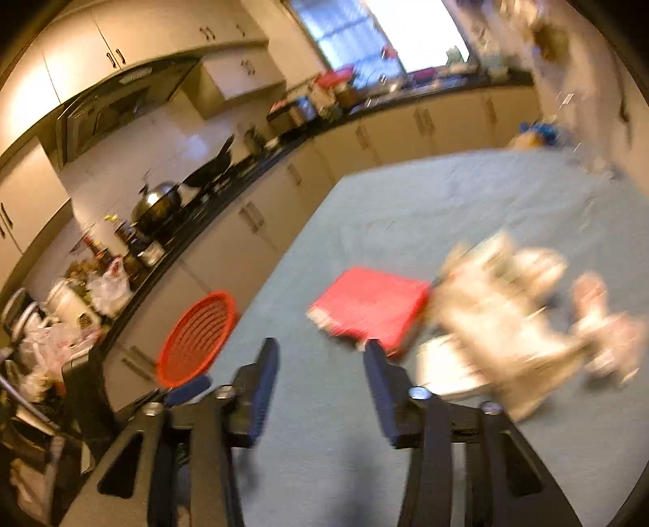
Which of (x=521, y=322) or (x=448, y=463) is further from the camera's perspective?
(x=521, y=322)

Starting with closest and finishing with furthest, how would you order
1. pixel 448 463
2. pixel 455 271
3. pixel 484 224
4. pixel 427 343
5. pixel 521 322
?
pixel 448 463 → pixel 521 322 → pixel 455 271 → pixel 427 343 → pixel 484 224

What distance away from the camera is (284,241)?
4.145 feet

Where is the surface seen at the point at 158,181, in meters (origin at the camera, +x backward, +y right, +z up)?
(-1.153, -0.947, 0.576)

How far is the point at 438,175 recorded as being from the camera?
39.8cm

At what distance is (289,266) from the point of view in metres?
0.40

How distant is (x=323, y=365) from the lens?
0.782 ft

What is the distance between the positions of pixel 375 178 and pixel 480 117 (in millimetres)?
1018

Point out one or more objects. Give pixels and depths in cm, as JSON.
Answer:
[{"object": "red box", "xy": [371, 308], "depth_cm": 23.6}, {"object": "blurred wrappers", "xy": [515, 304], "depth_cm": 12.0}]

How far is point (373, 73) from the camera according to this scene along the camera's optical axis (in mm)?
1339

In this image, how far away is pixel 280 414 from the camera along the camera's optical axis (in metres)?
0.22

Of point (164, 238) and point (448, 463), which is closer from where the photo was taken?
point (448, 463)

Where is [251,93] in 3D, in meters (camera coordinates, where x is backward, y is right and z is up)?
(-1.379, -0.493, 1.356)

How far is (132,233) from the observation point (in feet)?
2.53

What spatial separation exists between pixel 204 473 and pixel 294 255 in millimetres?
386

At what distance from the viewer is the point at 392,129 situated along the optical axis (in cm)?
117.6

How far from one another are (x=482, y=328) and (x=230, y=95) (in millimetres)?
1735

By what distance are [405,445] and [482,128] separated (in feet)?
4.80
